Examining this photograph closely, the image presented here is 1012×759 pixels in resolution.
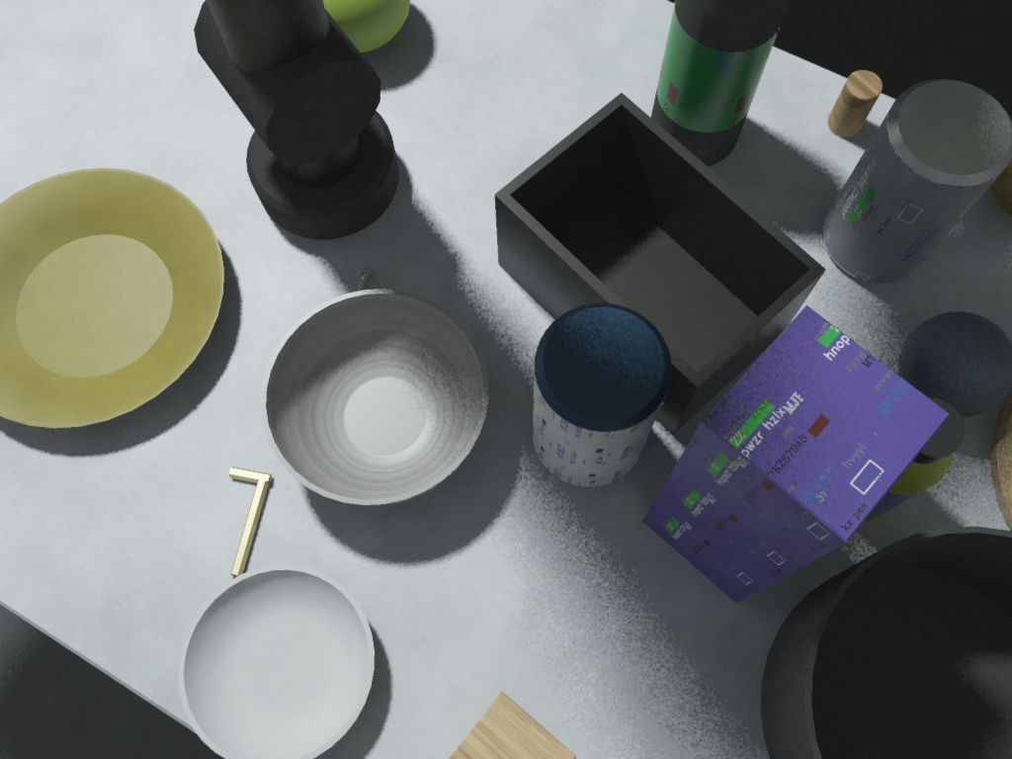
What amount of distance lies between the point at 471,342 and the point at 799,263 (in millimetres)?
184

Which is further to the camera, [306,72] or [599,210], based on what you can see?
[599,210]

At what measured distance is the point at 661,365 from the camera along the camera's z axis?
0.45m

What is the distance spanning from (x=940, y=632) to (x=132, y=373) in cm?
49.1

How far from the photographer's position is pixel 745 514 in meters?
0.41

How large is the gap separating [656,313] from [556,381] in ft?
0.53

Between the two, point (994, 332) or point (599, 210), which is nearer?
point (994, 332)

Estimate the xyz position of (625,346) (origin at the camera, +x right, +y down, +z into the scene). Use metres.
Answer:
(0.057, -0.016, 0.452)

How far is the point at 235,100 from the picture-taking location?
1.665ft

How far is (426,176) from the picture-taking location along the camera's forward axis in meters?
0.63

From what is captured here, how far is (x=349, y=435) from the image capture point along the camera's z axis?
562mm

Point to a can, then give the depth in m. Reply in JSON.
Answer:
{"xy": [597, 392], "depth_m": 0.444}

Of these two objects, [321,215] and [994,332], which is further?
[321,215]

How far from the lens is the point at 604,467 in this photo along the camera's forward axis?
1.664ft

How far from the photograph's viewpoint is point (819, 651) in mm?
515

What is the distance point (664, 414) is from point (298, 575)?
22.6 centimetres

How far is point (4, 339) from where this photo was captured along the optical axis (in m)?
0.58

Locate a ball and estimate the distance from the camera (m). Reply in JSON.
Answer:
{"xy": [959, 361], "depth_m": 0.514}

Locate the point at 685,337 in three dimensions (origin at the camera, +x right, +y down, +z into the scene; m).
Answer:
(0.111, -0.026, 0.581)
